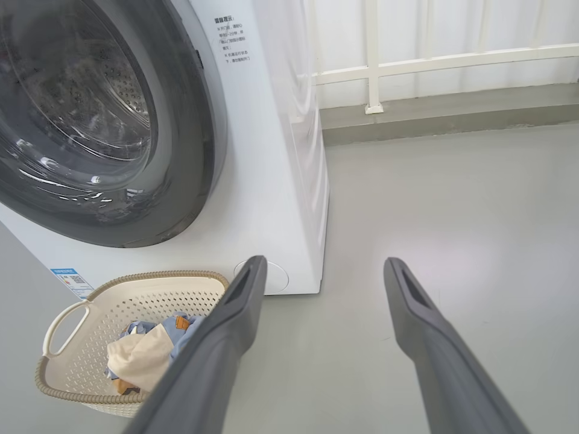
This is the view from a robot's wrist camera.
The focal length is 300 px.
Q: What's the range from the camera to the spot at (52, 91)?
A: Roughly 18.4 inches.
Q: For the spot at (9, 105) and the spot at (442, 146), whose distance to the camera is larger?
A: The spot at (442, 146).
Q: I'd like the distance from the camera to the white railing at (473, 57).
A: Roughly 40.9 inches.
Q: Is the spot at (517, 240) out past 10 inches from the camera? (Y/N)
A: Y.
